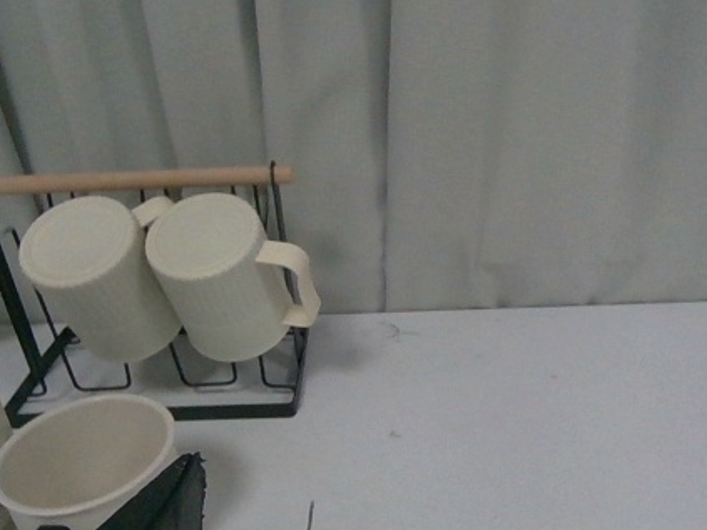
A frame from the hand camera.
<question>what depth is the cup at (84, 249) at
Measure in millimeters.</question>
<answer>415 millimeters</answer>
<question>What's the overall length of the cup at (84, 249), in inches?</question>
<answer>4.6 inches</answer>
